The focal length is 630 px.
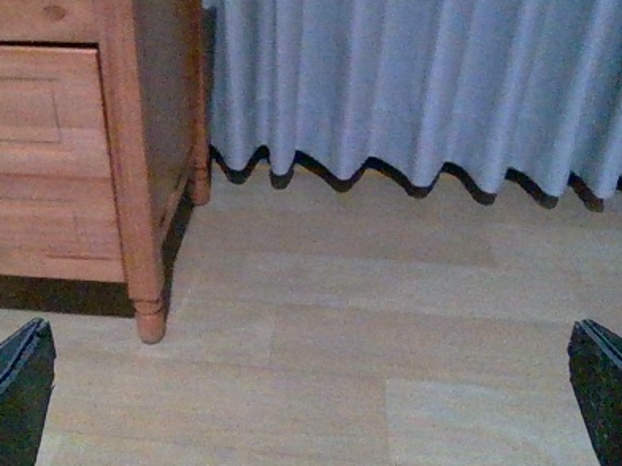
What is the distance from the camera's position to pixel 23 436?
88mm

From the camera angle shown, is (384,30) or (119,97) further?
(384,30)

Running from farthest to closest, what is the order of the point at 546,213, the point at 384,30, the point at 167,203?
the point at 546,213
the point at 384,30
the point at 167,203

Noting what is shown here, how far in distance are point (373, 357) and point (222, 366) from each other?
0.654ft

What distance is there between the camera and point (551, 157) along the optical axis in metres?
1.07

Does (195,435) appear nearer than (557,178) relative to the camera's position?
Yes

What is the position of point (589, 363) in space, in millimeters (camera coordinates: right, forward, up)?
(42, 101, -20)

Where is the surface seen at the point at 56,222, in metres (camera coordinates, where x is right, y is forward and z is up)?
(-0.282, 0.678, 0.011)

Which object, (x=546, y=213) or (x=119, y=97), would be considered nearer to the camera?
(x=119, y=97)

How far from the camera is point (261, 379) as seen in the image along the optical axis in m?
0.81

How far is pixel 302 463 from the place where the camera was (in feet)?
2.32

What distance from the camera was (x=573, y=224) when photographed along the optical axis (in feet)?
3.83

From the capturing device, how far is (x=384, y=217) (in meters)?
1.15

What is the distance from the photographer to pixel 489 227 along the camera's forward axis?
114.4 centimetres

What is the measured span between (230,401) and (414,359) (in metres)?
0.25

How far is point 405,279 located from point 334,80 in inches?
13.25

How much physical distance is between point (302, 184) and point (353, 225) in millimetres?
156

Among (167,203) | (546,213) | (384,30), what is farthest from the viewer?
(546,213)

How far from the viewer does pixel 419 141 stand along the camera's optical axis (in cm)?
105.2

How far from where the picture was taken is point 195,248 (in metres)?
1.04

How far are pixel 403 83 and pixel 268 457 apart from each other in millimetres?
607

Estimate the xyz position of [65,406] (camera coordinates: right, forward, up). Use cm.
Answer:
(-29.6, 74.7, -21.0)

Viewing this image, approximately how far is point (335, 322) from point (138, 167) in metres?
0.38
